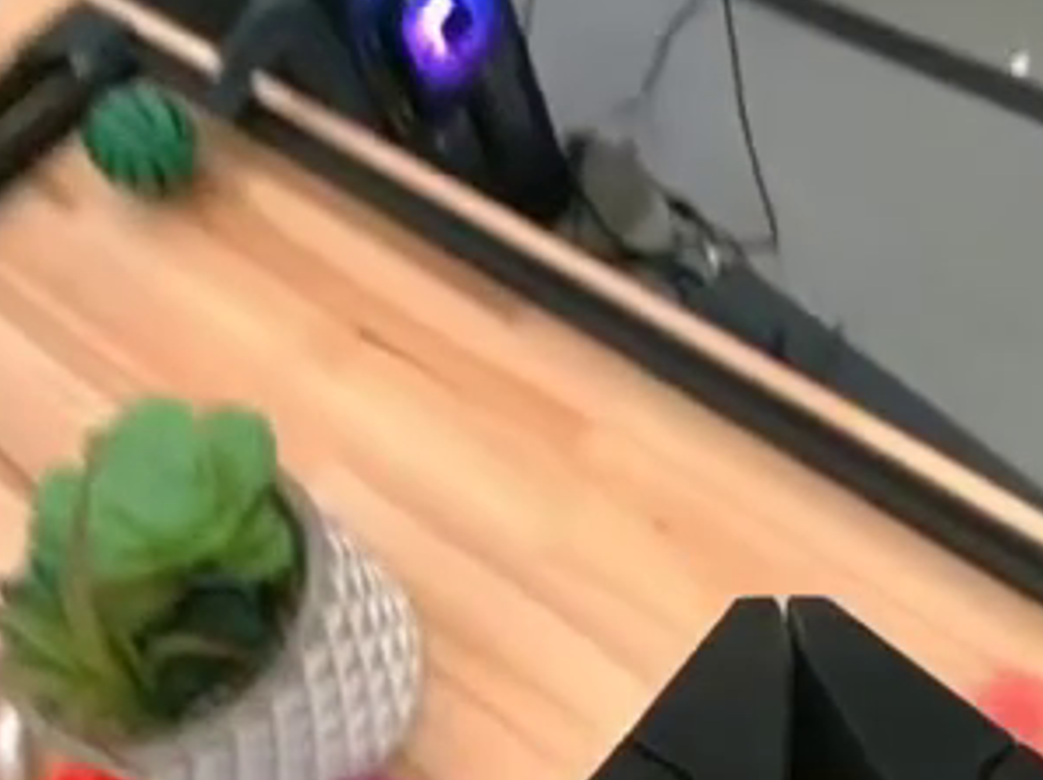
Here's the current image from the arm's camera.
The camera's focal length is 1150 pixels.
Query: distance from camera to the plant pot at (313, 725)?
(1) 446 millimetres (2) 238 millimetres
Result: (1) 446 millimetres
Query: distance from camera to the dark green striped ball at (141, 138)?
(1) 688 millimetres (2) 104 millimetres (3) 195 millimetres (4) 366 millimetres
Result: (1) 688 millimetres
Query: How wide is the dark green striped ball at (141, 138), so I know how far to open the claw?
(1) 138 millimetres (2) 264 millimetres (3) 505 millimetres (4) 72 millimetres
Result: (4) 72 millimetres
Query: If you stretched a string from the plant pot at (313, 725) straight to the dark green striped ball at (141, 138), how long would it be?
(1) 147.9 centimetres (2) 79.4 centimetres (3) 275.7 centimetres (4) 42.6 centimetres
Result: (4) 42.6 centimetres
